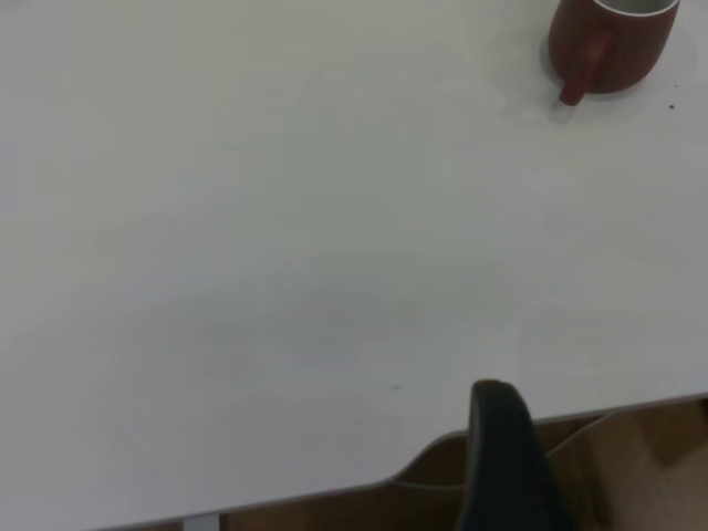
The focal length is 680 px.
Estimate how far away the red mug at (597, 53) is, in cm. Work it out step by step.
True span: about 8.5 cm
Endpoints: (549, 53), (660, 53)
Span in the image = 660 - 549 = 111 px
Distance = focal length * true span / span in the image = 680 * 8.5 / 111 = 52.1 cm
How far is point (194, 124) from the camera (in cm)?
56.6
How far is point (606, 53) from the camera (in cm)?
51.9
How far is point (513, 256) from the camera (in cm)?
51.1
